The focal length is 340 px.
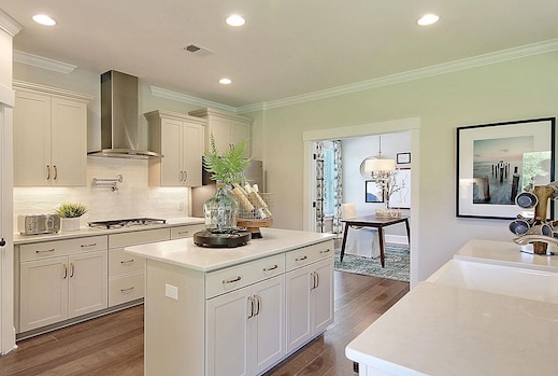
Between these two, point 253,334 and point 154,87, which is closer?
point 253,334

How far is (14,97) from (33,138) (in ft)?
1.68

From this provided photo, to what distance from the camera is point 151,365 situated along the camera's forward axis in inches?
87.3

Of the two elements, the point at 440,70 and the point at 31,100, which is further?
the point at 440,70

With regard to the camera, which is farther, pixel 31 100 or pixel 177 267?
pixel 31 100

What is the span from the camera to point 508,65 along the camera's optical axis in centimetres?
367

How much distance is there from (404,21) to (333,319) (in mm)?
2707

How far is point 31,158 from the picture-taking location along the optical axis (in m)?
3.23

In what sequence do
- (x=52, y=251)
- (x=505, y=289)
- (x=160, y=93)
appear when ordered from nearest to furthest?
1. (x=505, y=289)
2. (x=52, y=251)
3. (x=160, y=93)

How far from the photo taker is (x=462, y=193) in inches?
153

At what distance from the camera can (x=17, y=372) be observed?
2390 mm

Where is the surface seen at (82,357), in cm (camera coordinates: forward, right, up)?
(265, -158, -135)

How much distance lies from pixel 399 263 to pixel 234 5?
5.05 meters

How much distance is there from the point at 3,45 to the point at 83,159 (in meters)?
1.30

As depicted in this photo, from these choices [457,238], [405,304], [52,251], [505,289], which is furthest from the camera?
[457,238]

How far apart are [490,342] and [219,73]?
12.6ft

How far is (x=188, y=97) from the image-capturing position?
16.5 ft

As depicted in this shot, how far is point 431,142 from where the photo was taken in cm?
413

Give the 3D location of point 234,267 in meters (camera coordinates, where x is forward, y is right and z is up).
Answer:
(2.09, -0.27, -0.49)

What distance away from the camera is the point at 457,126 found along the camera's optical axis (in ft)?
13.0

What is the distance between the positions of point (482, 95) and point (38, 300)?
192 inches

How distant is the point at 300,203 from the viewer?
5280 millimetres

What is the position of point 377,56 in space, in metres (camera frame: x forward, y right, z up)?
(3.68, 1.03, 1.38)
